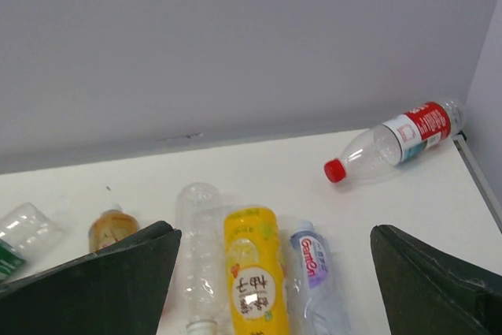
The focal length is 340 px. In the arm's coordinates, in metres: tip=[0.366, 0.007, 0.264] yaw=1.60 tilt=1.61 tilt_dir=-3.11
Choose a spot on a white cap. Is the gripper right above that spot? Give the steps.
White cap: pixel (201, 330)
Going straight down, the gripper lands: below the picture
Offset right in the picture ≈ -0.107 m
Offset up in the picture ≈ 0.037 m
Picture right, in the arm's axes = (cos(yaw), sin(yaw)) = (cos(1.60), sin(1.60)) = (-0.029, 1.000)
Picture up, in the arm's axes = (-sin(yaw), cos(yaw)) = (-1.000, -0.029)
Move = offset right · picture right + offset up · picture up = -0.107 · (-0.029, 1.000) + 0.037 · (-1.000, -0.029) = (-0.034, -0.108) m
Target = tip + move = (0.366, 0.007) + (-0.034, -0.108) = (0.332, -0.101) m
Distance to move = √((-0.034)² + (-0.108)²) = 0.113 m
Lined up (within 0.02 m)? 0.113 ≥ 0.02, so no
